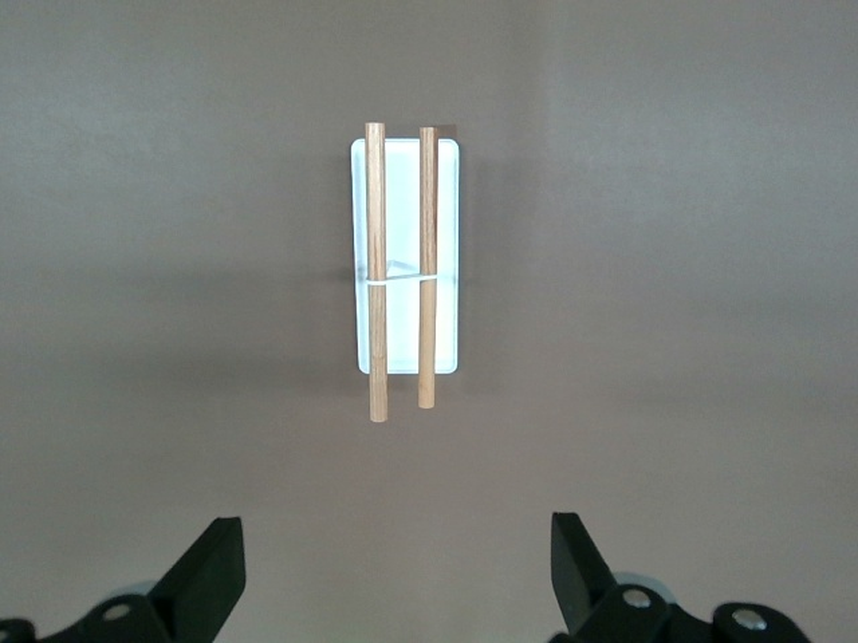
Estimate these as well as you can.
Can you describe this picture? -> Two light brown wooden sticks lie side by side over a white rounded rectangular object on a plain greyish-brown surface, with black gripper fingers at the bottom edge.
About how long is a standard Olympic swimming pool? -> 50 metres
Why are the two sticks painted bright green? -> They aren't green; both sticks are a light brown wood colour.
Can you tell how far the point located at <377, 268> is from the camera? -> 40.4 cm
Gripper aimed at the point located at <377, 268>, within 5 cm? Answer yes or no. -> No
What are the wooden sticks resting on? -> The wooden sticks are lying across a white rectangular object with rounded corners.
